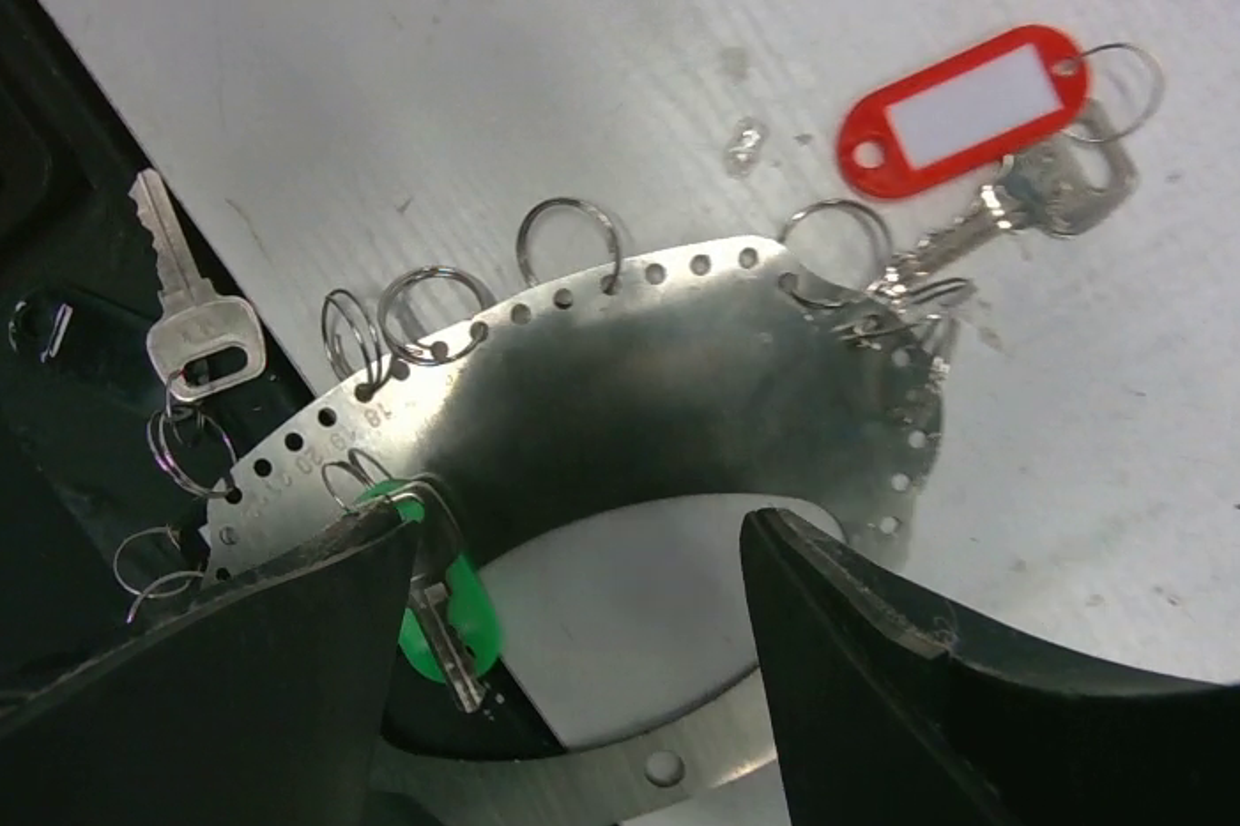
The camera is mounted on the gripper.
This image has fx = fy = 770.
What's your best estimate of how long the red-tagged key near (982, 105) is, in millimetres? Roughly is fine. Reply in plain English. The estimate for the length of the red-tagged key near (982, 105) is 49 millimeters.
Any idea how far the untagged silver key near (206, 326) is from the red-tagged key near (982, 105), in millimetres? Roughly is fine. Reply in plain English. In the real scene, the untagged silver key near (206, 326) and the red-tagged key near (982, 105) are separated by 172 millimeters, point to point.
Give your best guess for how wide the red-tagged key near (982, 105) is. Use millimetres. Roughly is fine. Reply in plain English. The span of the red-tagged key near (982, 105) from edge to edge is 22 millimeters.
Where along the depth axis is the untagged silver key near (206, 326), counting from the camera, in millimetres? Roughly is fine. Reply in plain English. The distance from the camera to the untagged silver key near (206, 326) is 174 millimeters.
